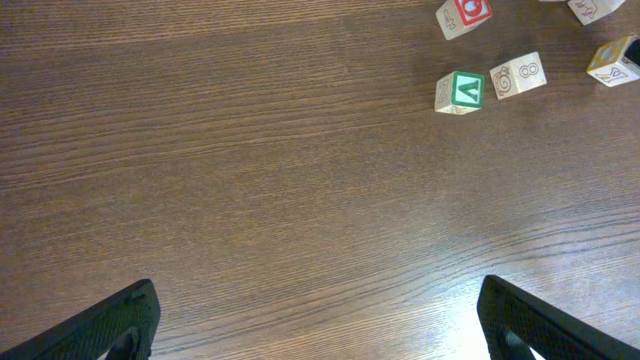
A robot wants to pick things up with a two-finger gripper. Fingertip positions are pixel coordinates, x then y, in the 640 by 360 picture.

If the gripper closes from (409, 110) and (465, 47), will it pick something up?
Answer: No

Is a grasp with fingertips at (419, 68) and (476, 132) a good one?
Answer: Yes

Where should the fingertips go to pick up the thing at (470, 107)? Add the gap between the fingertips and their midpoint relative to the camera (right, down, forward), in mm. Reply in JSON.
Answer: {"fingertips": [[423, 126], [482, 68]], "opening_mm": 83, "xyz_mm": [125, -79, 306]}

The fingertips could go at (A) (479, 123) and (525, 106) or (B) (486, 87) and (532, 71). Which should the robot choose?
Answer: B

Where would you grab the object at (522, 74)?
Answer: [[478, 69], [539, 89]]

